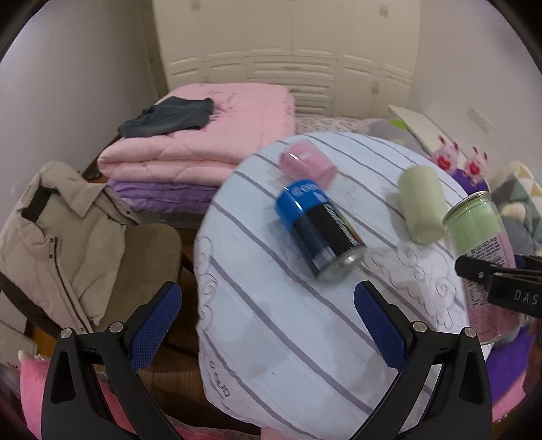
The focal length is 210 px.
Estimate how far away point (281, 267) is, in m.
0.238
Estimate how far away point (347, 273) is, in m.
0.219
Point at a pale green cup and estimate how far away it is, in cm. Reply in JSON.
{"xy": [420, 206], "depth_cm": 22.8}
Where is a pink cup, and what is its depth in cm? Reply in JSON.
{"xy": [307, 162], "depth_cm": 28.0}
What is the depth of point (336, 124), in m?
1.335
